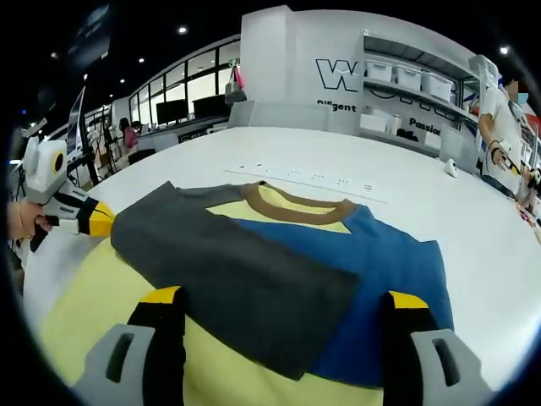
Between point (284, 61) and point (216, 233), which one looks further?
point (284, 61)

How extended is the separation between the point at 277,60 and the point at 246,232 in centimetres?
259.5

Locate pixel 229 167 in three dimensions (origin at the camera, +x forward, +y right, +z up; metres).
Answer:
(0.334, -0.101, 0.087)

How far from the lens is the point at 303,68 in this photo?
182.8 cm

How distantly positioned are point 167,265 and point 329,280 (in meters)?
0.132

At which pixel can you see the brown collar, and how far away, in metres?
(292, 207), 0.202 metres

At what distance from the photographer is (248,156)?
1.278ft

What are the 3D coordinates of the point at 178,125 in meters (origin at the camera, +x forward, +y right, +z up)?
(1.849, -1.330, 1.127)

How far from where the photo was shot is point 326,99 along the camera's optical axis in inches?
78.39

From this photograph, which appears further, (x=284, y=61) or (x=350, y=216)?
(x=284, y=61)

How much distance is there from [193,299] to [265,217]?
4.35 inches

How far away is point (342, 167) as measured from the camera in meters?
0.340

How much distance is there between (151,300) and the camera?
72 millimetres

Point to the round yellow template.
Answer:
(84,304)

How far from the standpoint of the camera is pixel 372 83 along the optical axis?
1277 millimetres

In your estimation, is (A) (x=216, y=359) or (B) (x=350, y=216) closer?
(A) (x=216, y=359)

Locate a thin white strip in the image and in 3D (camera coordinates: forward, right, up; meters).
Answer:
[313, 178], at (0.286, 0.053, 0.056)

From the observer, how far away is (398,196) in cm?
24.0

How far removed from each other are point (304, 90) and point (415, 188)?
7.763 feet

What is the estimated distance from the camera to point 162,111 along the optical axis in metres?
1.918
